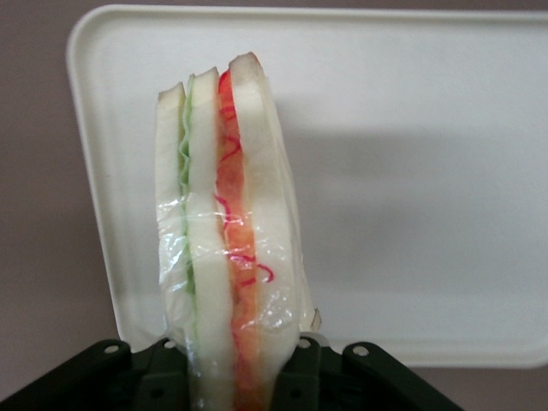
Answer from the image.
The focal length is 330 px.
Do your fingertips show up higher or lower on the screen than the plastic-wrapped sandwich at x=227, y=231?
lower

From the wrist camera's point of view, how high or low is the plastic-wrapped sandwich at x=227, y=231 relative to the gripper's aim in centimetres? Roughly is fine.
up by 5 cm

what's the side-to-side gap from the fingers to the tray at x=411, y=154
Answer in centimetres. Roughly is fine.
right by 11 cm

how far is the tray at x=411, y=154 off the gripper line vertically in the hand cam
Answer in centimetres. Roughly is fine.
up by 8 cm

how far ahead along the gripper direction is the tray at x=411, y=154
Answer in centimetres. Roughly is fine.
roughly 8 cm

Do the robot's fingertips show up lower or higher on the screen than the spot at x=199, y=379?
higher

